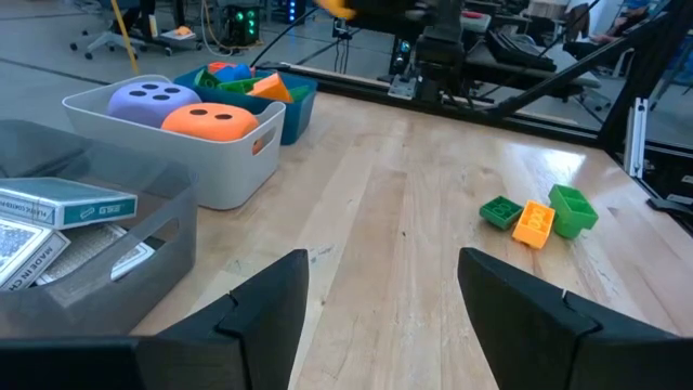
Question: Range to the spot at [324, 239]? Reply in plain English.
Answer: The depth is 35.7 centimetres.

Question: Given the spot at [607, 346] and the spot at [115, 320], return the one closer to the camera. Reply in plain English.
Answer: The spot at [607, 346] is the nearer one.

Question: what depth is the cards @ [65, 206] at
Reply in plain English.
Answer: I'd estimate 24.5 centimetres.

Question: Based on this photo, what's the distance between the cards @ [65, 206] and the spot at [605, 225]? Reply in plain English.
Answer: 57.0 centimetres or so.

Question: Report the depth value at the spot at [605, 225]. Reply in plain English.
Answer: That's 44.8 centimetres.

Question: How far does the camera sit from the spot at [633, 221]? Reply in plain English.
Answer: Looks like 46.9 centimetres.

